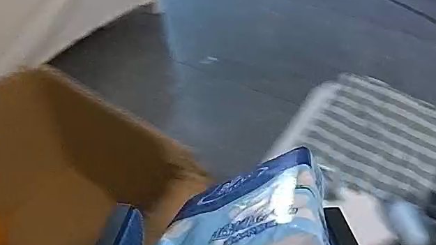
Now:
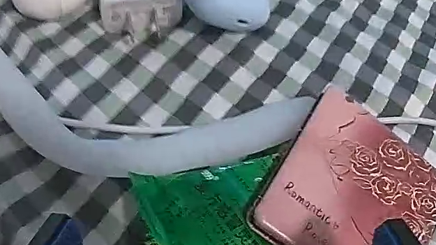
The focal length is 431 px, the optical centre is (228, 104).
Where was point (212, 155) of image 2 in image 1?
out of view
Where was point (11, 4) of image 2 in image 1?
out of view
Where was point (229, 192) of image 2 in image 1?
out of view
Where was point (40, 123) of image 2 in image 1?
out of view
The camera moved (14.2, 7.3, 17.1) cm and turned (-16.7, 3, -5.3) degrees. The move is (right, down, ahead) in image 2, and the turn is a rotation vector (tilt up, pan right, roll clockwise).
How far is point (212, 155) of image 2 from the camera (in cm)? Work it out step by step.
In image 1: out of view, so can't triangulate
Depth by eye ≈ 15.8 cm
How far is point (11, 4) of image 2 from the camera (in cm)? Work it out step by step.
In image 1: out of view, so can't triangulate
Depth by eye ≈ 20.0 cm
